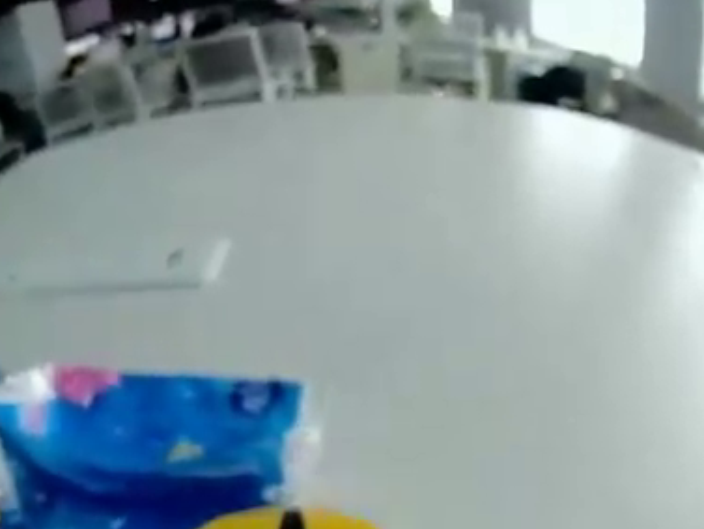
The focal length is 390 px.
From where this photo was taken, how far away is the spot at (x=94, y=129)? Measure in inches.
about 80.2 inches
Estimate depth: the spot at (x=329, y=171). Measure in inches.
about 16.6 inches
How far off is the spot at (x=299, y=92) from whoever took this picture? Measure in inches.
about 91.5 inches
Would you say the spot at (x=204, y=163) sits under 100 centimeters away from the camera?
yes
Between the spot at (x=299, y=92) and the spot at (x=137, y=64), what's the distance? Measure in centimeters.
about 99.1 centimeters
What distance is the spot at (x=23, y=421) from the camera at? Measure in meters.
about 0.112 meters
